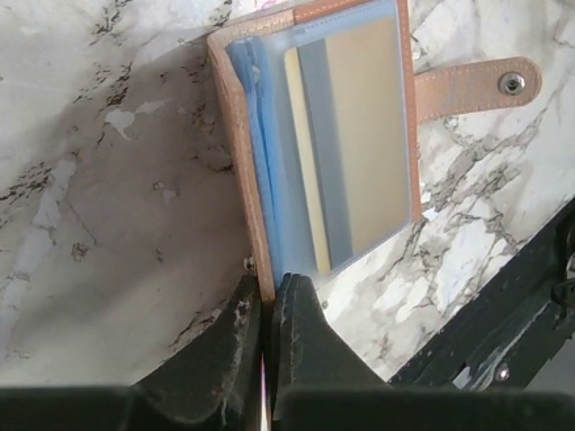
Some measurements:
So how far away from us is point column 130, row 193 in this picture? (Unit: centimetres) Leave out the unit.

16.6

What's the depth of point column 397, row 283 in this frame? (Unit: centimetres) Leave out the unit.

27.0

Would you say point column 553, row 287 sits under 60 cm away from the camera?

yes

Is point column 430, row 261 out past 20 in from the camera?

no

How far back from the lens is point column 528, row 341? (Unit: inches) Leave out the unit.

15.3

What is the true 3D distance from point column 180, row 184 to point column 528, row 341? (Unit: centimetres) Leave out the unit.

30.8

